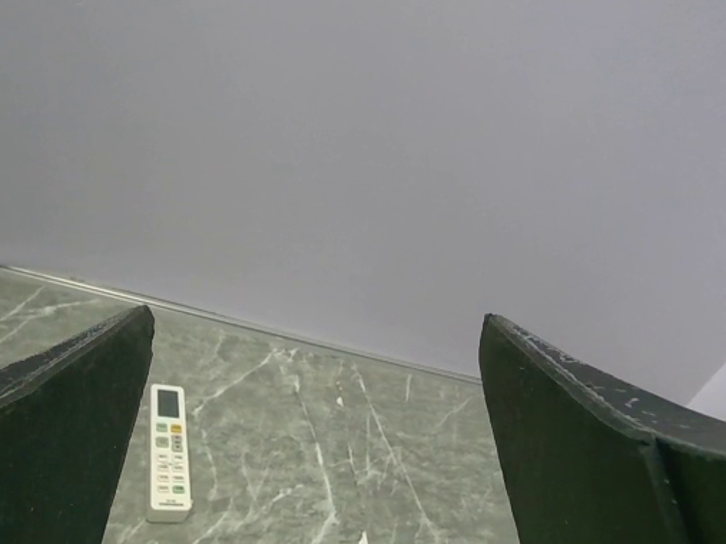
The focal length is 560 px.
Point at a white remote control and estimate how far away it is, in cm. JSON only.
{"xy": [169, 484], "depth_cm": 50.3}
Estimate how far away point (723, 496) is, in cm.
5.8
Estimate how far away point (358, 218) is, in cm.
72.3
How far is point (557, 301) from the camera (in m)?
0.831
